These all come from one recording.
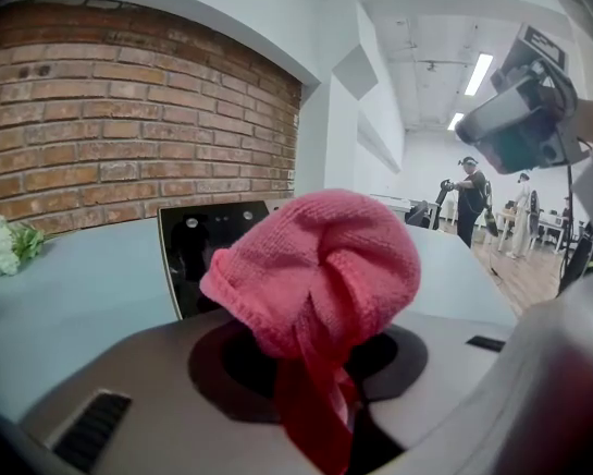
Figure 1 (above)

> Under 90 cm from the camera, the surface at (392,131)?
No.
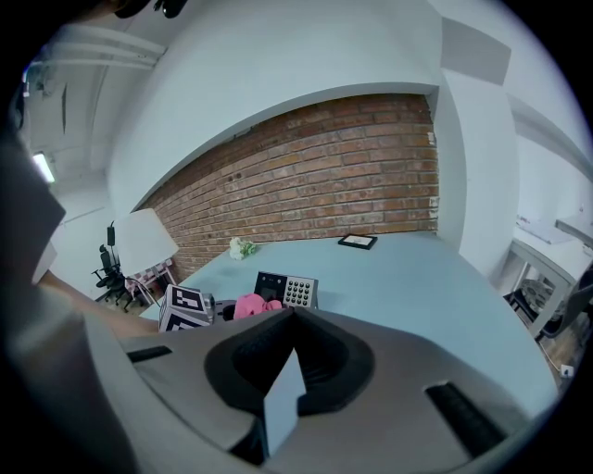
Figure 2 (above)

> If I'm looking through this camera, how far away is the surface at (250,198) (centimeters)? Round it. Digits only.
78
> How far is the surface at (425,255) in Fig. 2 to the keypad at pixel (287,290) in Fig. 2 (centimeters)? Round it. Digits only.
50
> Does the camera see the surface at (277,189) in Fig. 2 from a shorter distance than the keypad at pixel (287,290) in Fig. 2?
No.
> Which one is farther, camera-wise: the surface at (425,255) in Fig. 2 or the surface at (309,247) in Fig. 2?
surface at (309,247) in Fig. 2
